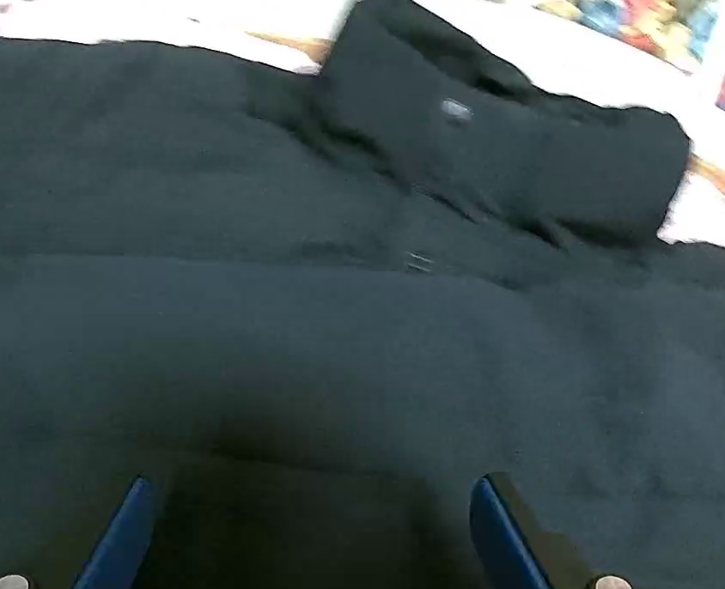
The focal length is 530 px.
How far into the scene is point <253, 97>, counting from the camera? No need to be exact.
32 cm.

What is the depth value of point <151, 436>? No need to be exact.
16 cm.

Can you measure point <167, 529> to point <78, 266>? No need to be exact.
13 cm.

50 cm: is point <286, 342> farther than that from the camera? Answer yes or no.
No.

